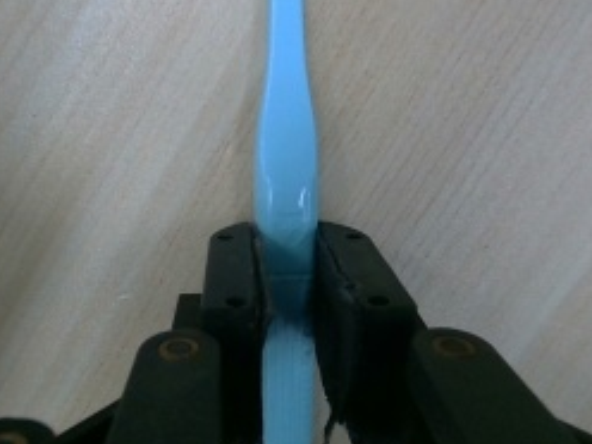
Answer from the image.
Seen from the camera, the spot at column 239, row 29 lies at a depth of 3.9 inches.
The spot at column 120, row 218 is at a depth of 4.0 inches.
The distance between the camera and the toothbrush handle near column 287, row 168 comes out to 3.3 inches.
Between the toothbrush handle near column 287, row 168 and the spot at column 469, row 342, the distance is 1.5 inches.
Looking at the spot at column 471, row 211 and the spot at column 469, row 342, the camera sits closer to the spot at column 469, row 342.
